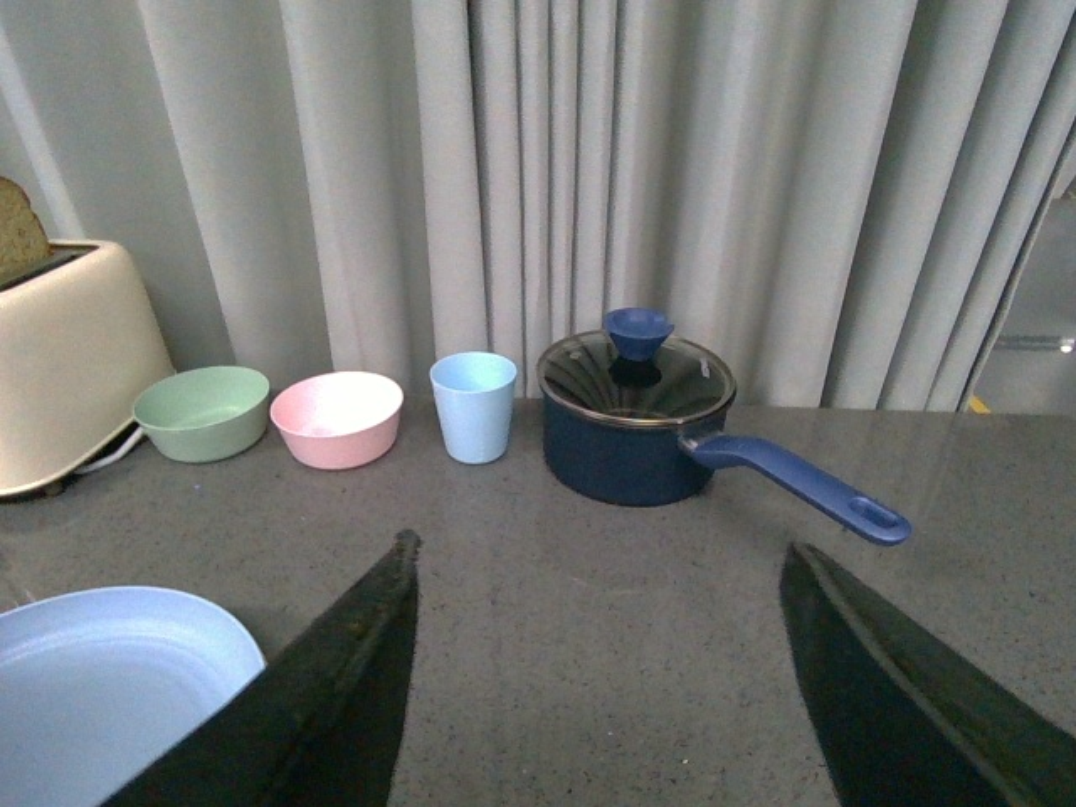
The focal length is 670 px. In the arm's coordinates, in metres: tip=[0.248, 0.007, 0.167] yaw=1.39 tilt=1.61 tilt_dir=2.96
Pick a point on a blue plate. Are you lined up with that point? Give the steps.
Blue plate: at (101, 681)
Going straight down, the gripper lands: below the picture
Offset right in the picture ~ -0.268 m
Offset up in the picture ~ 0.187 m
Picture right, in the arm's axes = (cos(yaw), sin(yaw)) = (cos(1.39), sin(1.39)) = (0.180, 0.984)
Picture up, in the arm's axes = (-sin(yaw), cos(yaw)) = (-0.984, 0.180)
Move = offset right * picture right + offset up * picture up = -0.268 * (0.180, 0.984) + 0.187 * (-0.984, 0.180) = (-0.232, -0.230) m
Goal = tip + move = (0.248, 0.007) + (-0.232, -0.230) = (0.016, -0.223) m
Distance to move = sqrt((-0.232)**2 + (-0.230)**2) = 0.327 m
Lined up (within 0.02 m)? 0.327 >= 0.02, so no
